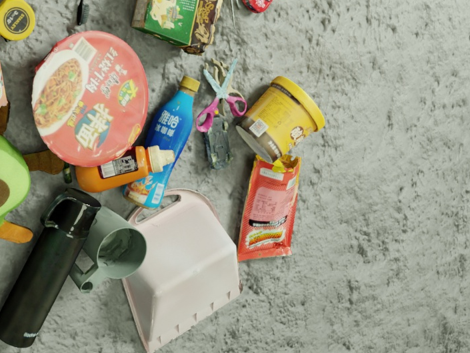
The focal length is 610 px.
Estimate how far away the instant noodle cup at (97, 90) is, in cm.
88.3
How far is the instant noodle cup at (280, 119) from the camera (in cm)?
105.6
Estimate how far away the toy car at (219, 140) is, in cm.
105.1
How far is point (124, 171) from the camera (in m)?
0.896
